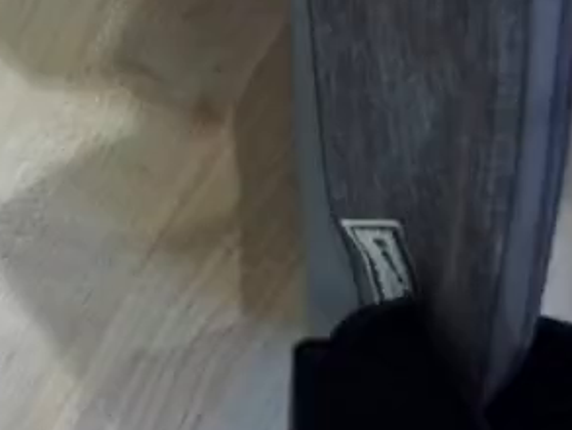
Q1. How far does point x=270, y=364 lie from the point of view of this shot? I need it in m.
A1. 0.241 metres.

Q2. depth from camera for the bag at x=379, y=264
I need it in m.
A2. 0.185 metres.

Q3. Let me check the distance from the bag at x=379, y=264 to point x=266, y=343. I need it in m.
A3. 0.069 metres.

